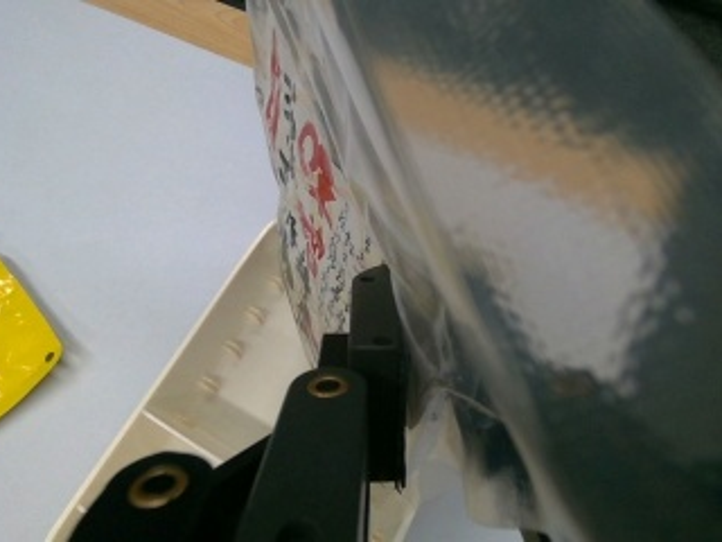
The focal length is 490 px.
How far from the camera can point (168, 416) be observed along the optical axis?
26.7cm

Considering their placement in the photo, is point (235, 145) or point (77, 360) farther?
point (235, 145)

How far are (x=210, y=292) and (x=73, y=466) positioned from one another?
0.421 feet

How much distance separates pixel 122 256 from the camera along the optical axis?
1.140ft

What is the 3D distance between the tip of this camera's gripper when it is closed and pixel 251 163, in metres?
0.30

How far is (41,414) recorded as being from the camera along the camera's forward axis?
302 mm

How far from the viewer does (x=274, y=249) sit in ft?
1.01

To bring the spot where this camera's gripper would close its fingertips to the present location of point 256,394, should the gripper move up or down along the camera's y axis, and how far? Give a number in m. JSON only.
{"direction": "down", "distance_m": 0.069}

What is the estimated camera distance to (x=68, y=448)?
0.29m

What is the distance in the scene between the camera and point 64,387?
309 mm

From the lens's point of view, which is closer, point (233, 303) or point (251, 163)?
point (233, 303)

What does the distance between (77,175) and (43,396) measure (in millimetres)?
168

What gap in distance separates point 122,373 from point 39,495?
7.8 centimetres

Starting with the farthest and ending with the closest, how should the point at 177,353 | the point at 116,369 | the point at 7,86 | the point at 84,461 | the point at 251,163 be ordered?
the point at 7,86 > the point at 251,163 > the point at 116,369 > the point at 84,461 > the point at 177,353

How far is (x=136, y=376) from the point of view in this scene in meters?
0.31

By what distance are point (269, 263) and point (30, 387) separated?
0.16 metres

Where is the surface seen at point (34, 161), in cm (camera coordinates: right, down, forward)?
(-25.2, -8.5, 38.4)

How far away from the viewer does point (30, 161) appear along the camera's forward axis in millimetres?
384

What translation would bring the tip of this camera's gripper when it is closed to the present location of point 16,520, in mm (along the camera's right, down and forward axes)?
(-205, 133, 166)

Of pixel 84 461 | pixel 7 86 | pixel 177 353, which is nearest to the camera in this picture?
pixel 177 353

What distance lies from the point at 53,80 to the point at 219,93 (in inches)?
5.67

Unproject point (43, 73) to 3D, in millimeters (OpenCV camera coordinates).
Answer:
(-270, -168, 422)

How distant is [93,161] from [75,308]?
0.12 m

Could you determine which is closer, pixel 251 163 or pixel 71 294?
pixel 71 294

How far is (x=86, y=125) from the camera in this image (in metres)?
0.40

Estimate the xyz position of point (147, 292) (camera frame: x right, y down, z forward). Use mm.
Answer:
(-144, 15, 336)
